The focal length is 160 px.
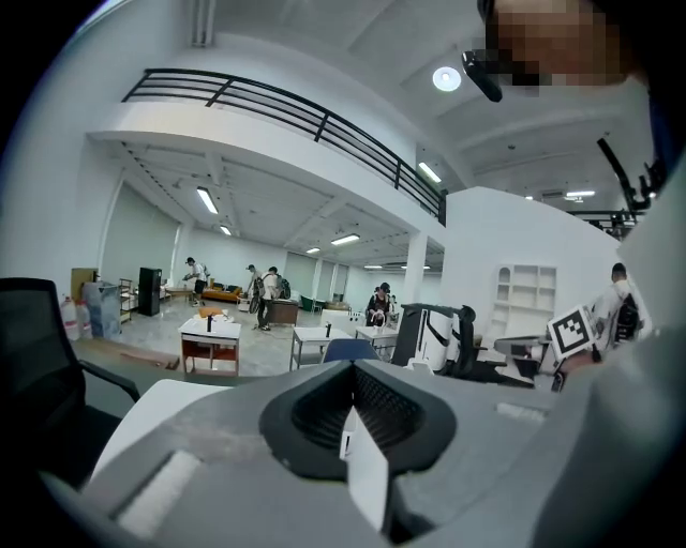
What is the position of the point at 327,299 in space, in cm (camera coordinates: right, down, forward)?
(-70.2, 70.2, 556.6)

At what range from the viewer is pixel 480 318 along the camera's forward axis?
7.391 feet

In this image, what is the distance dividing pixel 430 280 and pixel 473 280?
268.4cm

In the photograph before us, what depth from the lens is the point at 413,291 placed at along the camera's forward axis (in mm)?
2605

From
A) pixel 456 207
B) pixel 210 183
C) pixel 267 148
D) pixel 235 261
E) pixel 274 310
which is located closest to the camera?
pixel 267 148

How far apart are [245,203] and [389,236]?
341.9 cm

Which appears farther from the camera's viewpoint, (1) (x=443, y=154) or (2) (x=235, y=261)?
(2) (x=235, y=261)

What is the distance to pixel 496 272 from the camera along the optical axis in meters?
2.127

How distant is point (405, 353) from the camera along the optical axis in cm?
200.8

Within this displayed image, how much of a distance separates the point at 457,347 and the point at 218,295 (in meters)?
6.603

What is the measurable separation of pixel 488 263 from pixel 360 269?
152.12 inches

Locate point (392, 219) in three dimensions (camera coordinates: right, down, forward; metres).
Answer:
(0.722, -0.950, 2.438)

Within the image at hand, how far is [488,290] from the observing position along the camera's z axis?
7.295 ft

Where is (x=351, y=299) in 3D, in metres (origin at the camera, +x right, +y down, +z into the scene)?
(0.119, 0.690, 5.498)

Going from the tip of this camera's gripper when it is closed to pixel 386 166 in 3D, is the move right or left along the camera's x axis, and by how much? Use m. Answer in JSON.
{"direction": "right", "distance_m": 0.638}

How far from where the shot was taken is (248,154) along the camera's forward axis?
50.51 inches

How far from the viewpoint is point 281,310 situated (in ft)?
13.216

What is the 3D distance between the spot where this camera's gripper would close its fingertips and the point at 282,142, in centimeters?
208.7

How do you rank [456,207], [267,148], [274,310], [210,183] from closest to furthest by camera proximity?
[267,148]
[210,183]
[456,207]
[274,310]

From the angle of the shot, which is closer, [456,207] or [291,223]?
[456,207]

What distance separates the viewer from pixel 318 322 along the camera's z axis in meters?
5.048

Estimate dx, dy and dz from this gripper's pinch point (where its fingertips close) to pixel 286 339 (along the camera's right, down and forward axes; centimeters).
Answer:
(-133.8, 127.7, 317.0)

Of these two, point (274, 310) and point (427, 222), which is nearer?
point (427, 222)

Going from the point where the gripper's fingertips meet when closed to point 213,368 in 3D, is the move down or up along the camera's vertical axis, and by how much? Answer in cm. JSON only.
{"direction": "down", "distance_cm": 110.0}

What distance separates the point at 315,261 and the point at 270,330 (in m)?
2.933

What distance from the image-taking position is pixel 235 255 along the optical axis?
188.14 inches

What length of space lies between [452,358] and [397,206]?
94.09 inches
